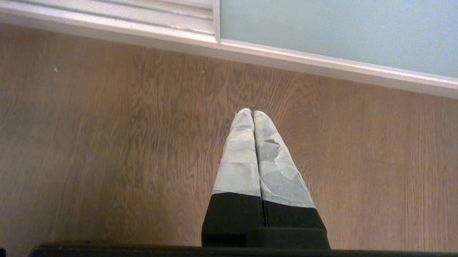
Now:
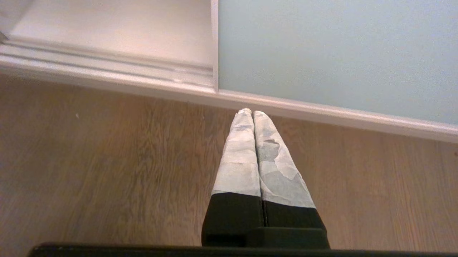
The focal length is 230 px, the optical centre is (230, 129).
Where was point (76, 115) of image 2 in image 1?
[55, 69]
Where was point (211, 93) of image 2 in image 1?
[212, 43]
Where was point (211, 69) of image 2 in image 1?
[211, 11]
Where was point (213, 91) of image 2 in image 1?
[214, 40]
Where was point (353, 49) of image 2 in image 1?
out of view
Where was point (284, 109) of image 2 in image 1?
[299, 63]
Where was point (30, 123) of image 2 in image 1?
[2, 78]
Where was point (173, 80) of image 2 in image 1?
[165, 26]
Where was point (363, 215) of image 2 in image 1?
[375, 183]
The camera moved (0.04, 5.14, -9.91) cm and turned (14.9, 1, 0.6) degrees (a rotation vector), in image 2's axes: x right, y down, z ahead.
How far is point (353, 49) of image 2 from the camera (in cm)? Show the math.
In image 1: out of view, so can't triangulate
Estimated depth ≈ 49.9 cm
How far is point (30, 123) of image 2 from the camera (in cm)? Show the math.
In image 1: (2, 78)
Lens distortion: small
Without the rotation = (2, 78) rotated by (-14.9, -1, -0.6) degrees = (-1, 141)
Disparity in x = -1 - 30 = -31 px
Pixels from centre = -1 - 230 = -231 px
Depth = (focal length × move right - pixels from centre × move ahead) / disparity = (230 × 0.04 - (-231) × (-9.91)) / (-31) = (9.2 - 2289.21) / (-31) = -2280.01 / (-31) = 73.5 cm
